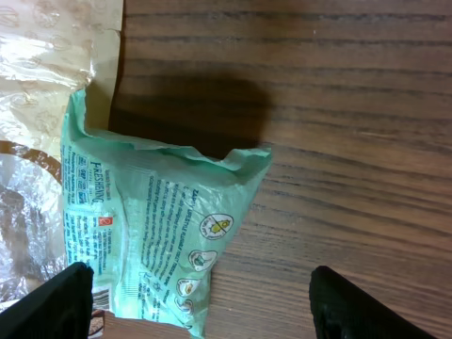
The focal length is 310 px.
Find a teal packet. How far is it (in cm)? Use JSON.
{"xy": [157, 199], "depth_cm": 10.2}
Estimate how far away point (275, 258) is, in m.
0.153
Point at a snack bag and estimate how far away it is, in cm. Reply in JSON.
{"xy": [5, 53], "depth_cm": 10.3}
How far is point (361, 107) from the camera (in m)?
0.111
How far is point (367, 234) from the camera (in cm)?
13.7
